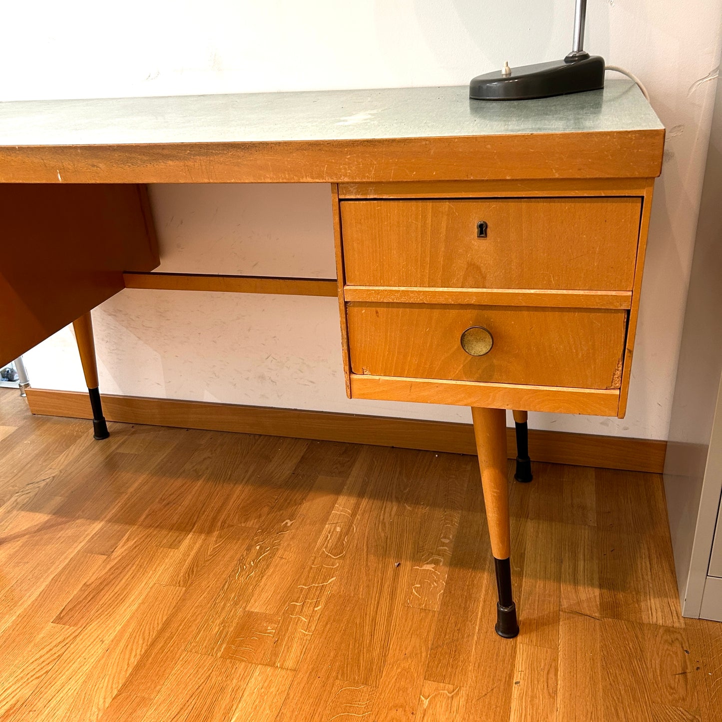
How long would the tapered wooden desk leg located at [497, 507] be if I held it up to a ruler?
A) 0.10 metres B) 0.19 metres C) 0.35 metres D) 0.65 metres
C
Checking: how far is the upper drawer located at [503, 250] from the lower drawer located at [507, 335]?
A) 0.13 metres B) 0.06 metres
A
